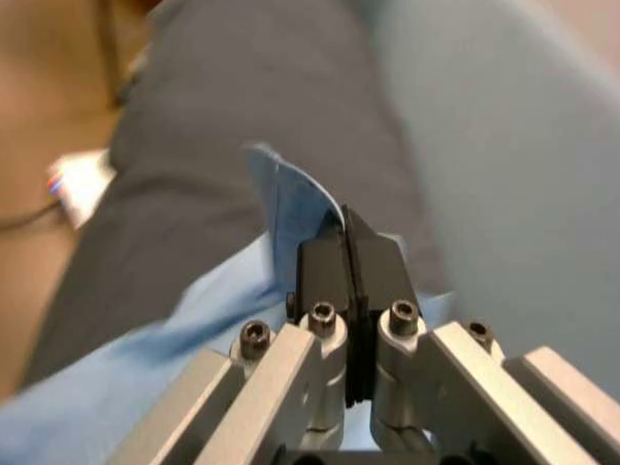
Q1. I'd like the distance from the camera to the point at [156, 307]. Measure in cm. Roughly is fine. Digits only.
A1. 25

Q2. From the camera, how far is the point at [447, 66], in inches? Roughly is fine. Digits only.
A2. 33

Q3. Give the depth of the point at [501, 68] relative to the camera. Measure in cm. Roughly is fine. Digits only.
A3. 70

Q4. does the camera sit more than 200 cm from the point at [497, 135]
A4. No

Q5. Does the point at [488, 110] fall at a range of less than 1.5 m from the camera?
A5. Yes

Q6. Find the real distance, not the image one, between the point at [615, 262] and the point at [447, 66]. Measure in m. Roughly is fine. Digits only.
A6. 0.51

